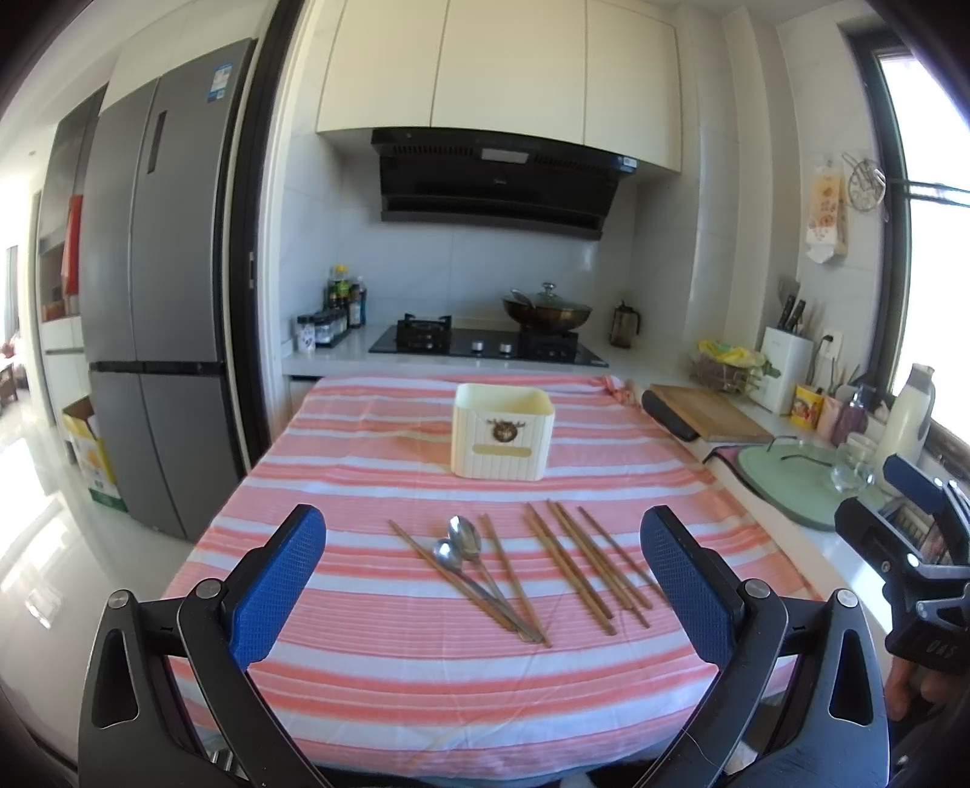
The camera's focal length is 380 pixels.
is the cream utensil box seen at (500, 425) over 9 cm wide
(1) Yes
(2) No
(1) Yes
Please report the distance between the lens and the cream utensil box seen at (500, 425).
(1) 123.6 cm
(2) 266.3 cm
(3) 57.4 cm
(3) 57.4 cm
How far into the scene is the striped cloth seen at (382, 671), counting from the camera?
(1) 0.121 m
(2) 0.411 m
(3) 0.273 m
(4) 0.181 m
(3) 0.273 m
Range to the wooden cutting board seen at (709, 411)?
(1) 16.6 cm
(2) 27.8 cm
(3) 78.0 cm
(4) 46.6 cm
(3) 78.0 cm
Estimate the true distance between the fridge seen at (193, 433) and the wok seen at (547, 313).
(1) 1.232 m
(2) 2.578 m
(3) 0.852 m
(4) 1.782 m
(1) 1.232 m
